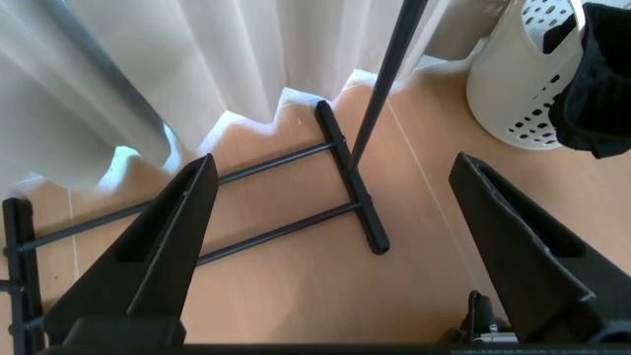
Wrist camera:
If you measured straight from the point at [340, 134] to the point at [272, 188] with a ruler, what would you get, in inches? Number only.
9

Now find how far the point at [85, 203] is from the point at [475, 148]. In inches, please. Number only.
39

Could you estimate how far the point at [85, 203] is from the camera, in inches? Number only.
31

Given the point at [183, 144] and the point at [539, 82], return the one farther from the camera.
point at [183, 144]

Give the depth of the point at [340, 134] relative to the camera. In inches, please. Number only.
32

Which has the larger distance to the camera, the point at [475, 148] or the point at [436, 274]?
point at [475, 148]

